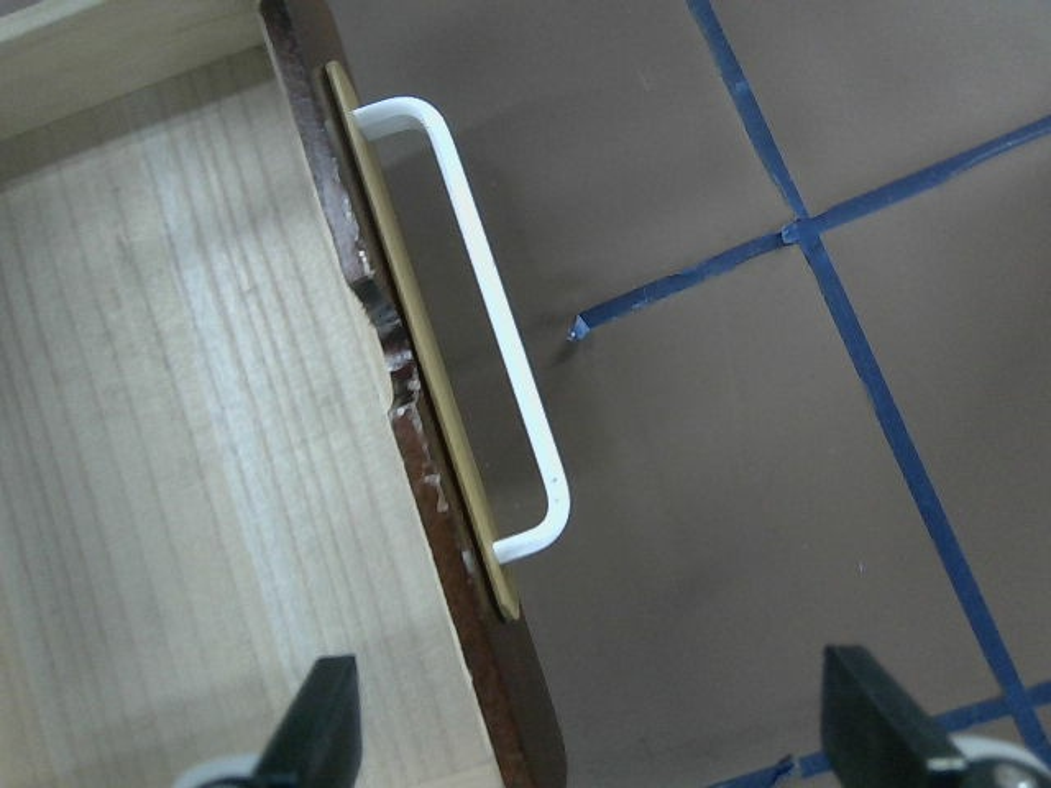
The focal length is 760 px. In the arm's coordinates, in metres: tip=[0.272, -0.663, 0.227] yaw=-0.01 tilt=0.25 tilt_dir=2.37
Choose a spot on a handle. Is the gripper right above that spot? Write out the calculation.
Handle: at (403, 114)
Where the gripper would land: (640, 544)
Error right in the image ≈ -0.072 m
Error up in the image ≈ 0.169 m
Image right, in the arm's axes = (cos(yaw), sin(yaw)) = (cos(-0.01), sin(-0.01)) = (1.000, -0.010)
Image up, in the arm's axes = (-sin(yaw), cos(yaw)) = (0.010, 1.000)
Move = error right × image right + error up × image up = -0.072 × (1.000, -0.010) + 0.169 × (0.010, 1.000) = (-0.070, 0.170) m
New position = tip + move = (0.272, -0.663) + (-0.070, 0.170) = (0.202, -0.493) m
Distance to move = √((-0.070)² + 0.170²) = 0.184 m
Lined up (within 0.02 m)? 0.184 ≥ 0.02, so no
